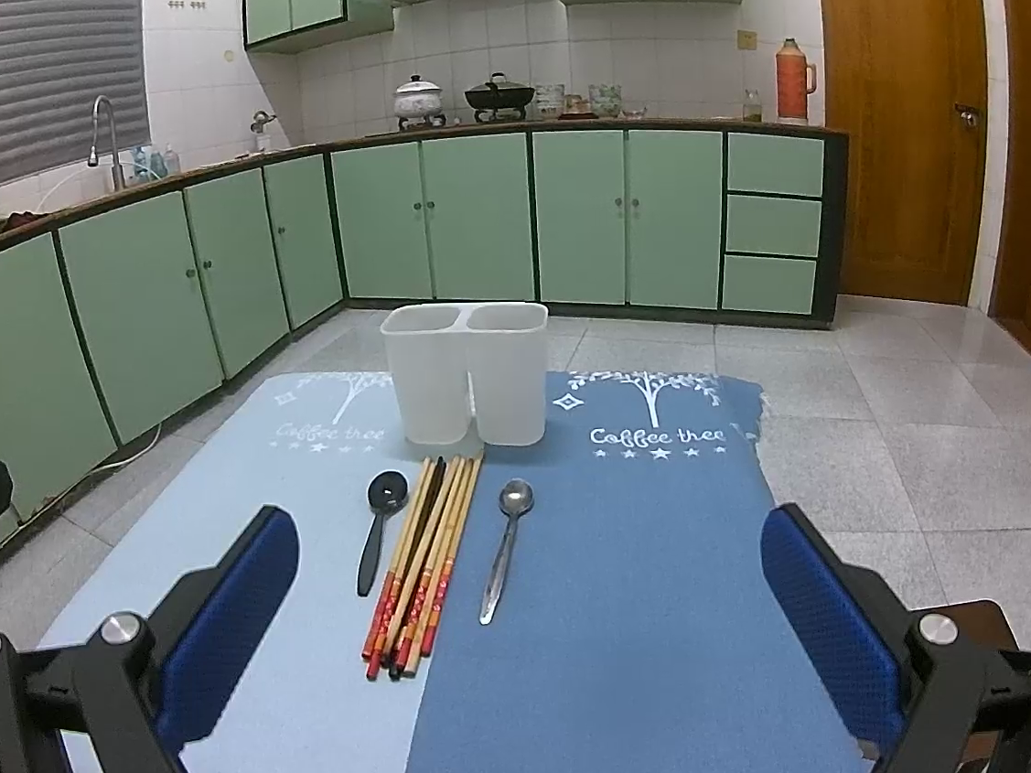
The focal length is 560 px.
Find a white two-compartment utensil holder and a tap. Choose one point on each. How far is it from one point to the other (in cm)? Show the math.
White two-compartment utensil holder: at (439, 346), depth: about 49.5 cm
Tap: at (99, 101), depth: about 135.0 cm
Difference in the image plane: about 164.3 cm
Depth difference = 135.0 - 49.5 = 85.5 cm
Total distance = sqrt(difference in the image plane^2 + depth difference^2) = sqrt(164.3^2 + 85.5^2) = 185.2 cm
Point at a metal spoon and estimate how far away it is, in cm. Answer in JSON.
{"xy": [516, 499], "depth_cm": 45.3}
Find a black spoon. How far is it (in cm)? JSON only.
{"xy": [389, 490], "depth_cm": 46.5}
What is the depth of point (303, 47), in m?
2.481
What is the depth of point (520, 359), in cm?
49.6
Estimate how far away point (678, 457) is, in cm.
50.2
